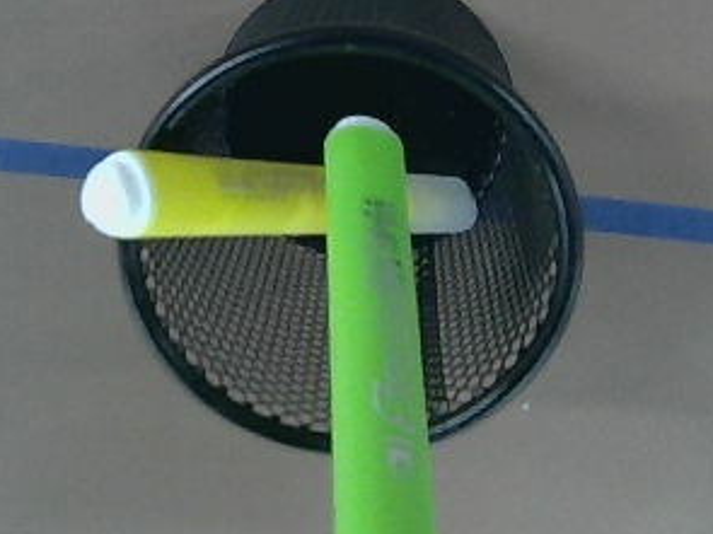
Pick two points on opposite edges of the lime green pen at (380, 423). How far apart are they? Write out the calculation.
Actual size ≈ 1.5 cm
Opposite edges: (333, 425), (427, 423)
Size in pixels = √((427 − 333)² + (425 − 423)²) = 94 px
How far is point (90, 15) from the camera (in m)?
0.30
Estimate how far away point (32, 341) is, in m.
0.34
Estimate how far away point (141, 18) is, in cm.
30.2
